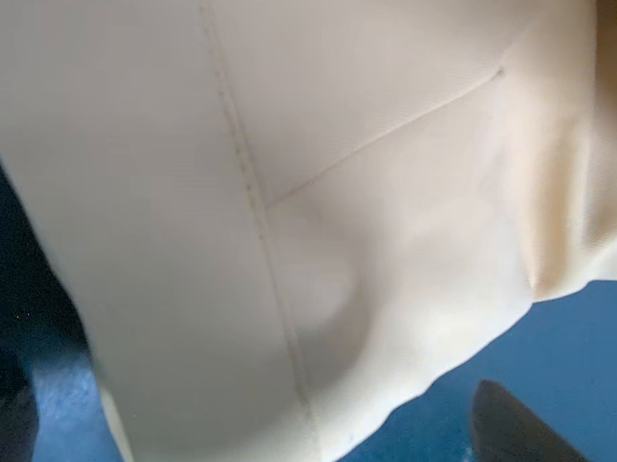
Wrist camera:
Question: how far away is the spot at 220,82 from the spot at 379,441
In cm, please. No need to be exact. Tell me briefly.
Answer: About 13 cm apart.

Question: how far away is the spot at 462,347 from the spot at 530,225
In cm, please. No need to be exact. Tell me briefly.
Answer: About 4 cm apart.

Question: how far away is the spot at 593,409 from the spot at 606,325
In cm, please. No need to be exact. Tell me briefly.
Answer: About 5 cm apart.

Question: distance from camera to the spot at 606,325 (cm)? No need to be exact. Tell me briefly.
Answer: Approximately 25 cm.

